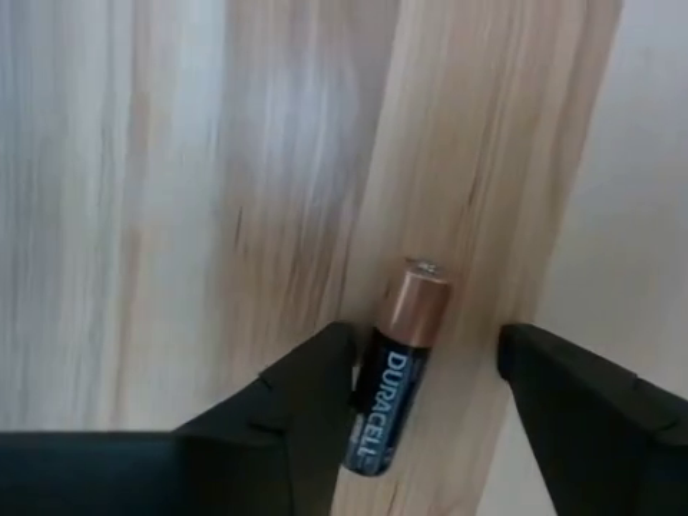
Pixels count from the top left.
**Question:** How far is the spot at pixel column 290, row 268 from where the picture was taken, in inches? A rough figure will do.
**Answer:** That's 4 in.

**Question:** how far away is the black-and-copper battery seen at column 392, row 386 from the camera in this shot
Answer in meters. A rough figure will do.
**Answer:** Close to 0.09 m.

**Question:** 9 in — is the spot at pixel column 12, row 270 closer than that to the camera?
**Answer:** yes

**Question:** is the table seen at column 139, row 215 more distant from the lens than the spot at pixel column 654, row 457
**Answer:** yes

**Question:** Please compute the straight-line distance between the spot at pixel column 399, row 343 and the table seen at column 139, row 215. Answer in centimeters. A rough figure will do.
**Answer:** About 6 cm apart.

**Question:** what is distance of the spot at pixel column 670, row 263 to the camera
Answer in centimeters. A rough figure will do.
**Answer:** It's 8 cm away.

